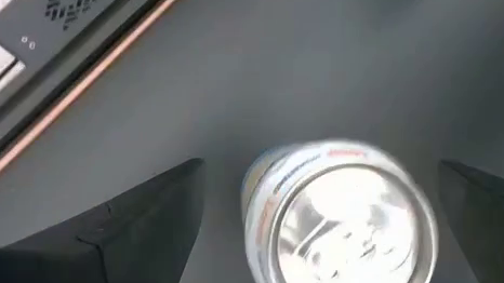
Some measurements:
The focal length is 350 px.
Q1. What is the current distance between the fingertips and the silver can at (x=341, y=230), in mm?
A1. Approximately 18 millimeters.

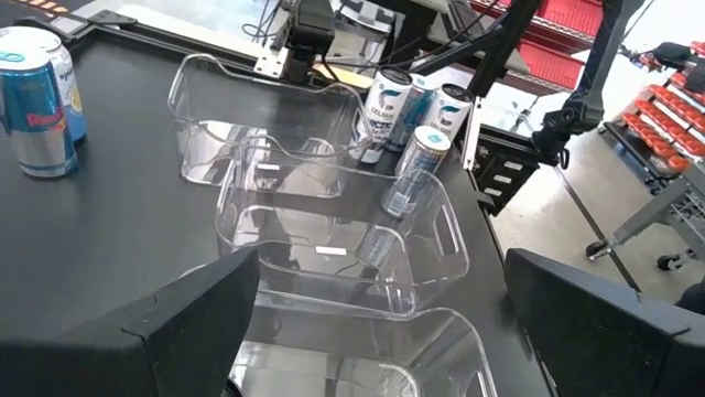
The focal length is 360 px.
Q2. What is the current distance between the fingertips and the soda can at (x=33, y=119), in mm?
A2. Approximately 433 millimeters.

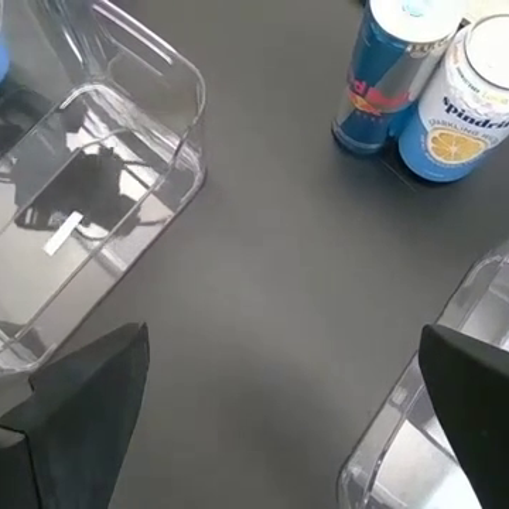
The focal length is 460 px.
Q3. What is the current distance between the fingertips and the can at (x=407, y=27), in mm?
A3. Approximately 219 millimeters.

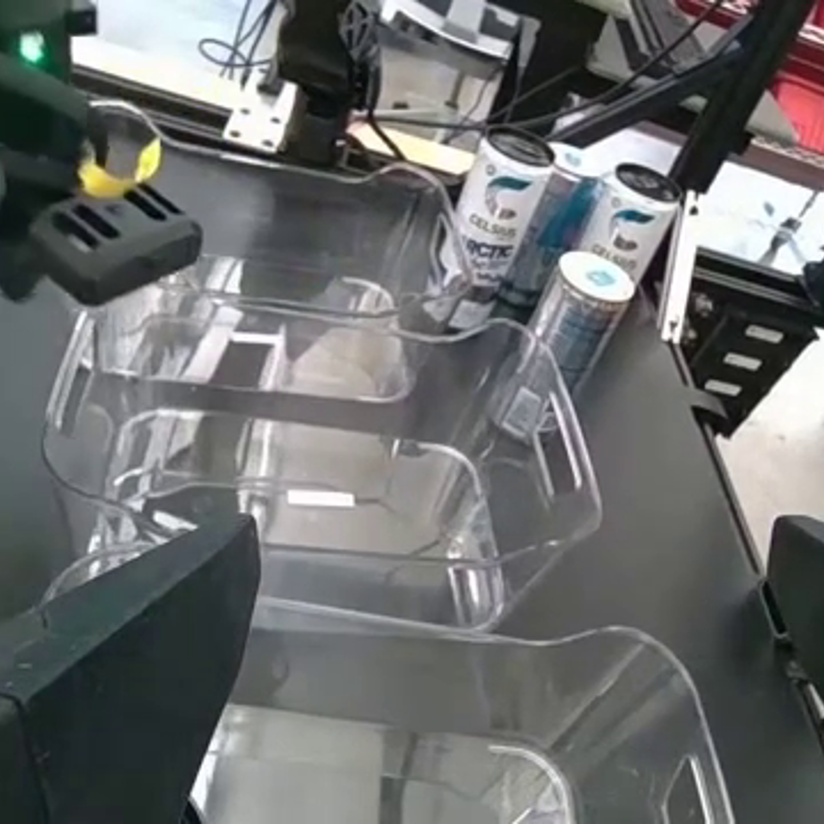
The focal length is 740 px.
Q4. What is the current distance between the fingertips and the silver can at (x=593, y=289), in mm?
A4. Approximately 378 millimeters.

